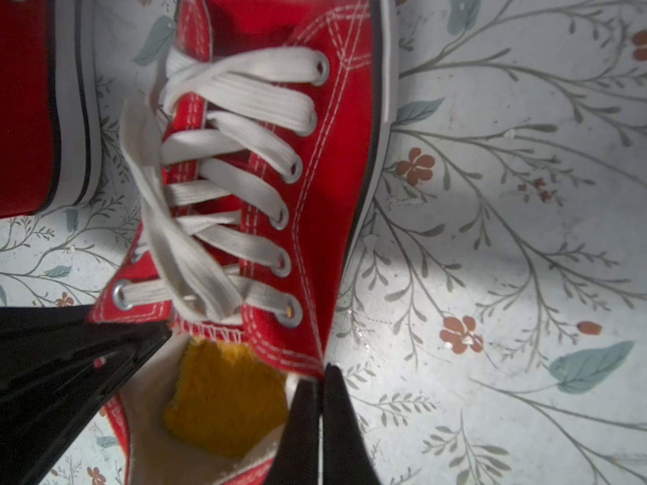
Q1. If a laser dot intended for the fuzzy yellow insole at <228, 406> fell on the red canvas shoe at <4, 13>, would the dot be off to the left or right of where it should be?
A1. Left

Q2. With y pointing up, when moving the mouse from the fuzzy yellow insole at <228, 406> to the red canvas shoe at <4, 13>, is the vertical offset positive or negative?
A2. Positive

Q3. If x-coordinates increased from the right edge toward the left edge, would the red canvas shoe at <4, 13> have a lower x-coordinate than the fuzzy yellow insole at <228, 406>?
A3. No

